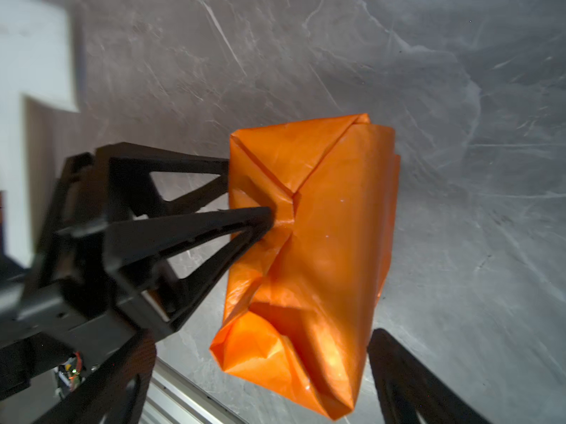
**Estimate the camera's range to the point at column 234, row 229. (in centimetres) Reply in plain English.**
In camera coordinates, the point at column 234, row 229 has a depth of 12.0cm.

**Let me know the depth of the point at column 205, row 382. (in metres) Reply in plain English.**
The point at column 205, row 382 is at a depth of 0.301m.

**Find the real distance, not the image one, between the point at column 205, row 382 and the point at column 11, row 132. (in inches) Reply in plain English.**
Straight-line distance, the point at column 205, row 382 to the point at column 11, row 132: 12.9in.

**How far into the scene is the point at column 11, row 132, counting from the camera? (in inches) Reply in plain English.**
From the viewpoint of this photo, the point at column 11, row 132 is 2.6in away.

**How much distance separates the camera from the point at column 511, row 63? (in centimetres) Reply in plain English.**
The distance between the lens and the point at column 511, row 63 is 21.1cm.

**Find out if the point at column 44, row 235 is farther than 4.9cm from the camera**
Yes.

